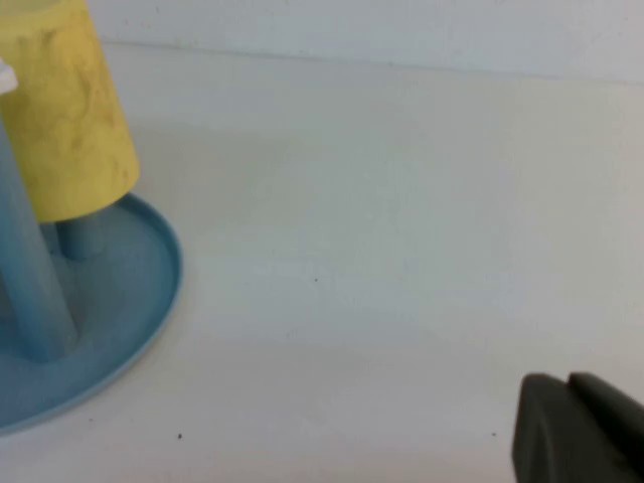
Is the spot at [606, 298] nearer than 0.2 metres to the camera or not? Yes or no? no
Is the spot at [26, 93] nearer than 0.1 metres to the camera or not? Yes or no? no
Is the spot at [245, 223] nearer than 0.3 metres to the camera or not? Yes or no? no
Is the spot at [409, 104] nearer than 0.27 metres to the camera or not? Yes or no? no
Is the spot at [348, 204] nearer than 0.5 metres to the camera or not? Yes or no? yes
